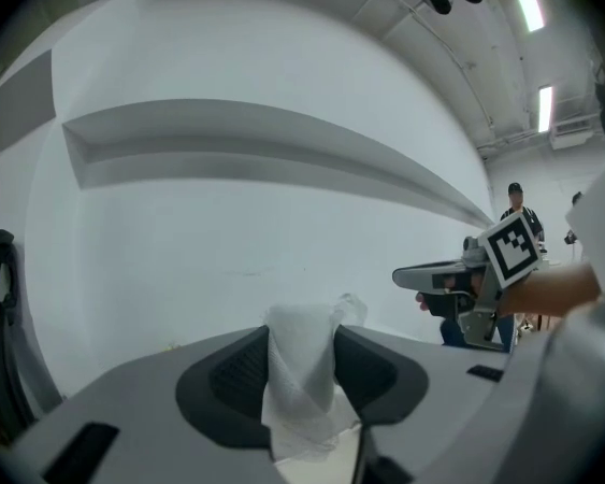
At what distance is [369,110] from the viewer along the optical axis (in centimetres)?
50.2

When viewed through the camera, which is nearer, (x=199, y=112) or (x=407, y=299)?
(x=199, y=112)

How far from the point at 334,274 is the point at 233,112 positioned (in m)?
0.593

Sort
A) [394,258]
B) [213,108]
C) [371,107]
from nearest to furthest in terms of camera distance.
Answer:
[213,108]
[371,107]
[394,258]

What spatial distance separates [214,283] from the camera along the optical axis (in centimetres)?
40.7

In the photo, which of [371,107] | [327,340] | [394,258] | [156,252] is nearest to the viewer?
[327,340]

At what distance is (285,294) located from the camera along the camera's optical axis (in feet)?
1.616

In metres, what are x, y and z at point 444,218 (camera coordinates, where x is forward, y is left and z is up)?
(1.074, -1.141, 0.195)

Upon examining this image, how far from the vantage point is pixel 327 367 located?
0.312ft

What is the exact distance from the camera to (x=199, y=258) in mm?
395

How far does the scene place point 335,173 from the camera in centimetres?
60.9

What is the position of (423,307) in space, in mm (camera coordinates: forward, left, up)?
(214, -194, -101)

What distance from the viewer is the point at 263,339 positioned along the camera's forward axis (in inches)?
3.75

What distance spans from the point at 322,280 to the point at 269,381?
0.471m

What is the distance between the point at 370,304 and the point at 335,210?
0.428 metres

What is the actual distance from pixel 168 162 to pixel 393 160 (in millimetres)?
842

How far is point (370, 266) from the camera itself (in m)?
0.656

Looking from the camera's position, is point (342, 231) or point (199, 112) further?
point (342, 231)

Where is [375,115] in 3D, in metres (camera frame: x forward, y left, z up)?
(0.514, -0.284, 0.490)

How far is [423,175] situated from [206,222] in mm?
1034

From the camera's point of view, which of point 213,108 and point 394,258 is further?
point 394,258

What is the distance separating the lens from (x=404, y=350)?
0.214ft
